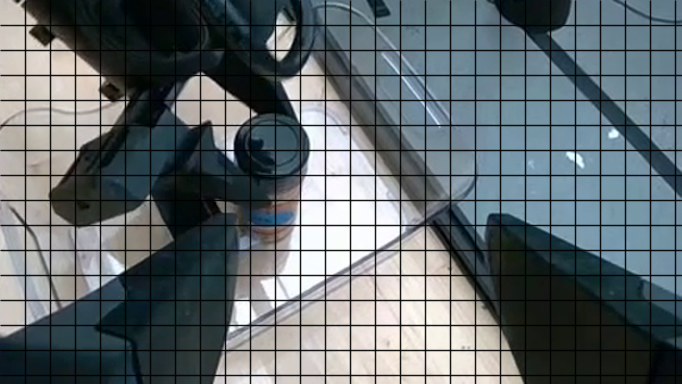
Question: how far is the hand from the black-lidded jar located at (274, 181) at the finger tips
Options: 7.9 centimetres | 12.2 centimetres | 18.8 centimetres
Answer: 18.8 centimetres

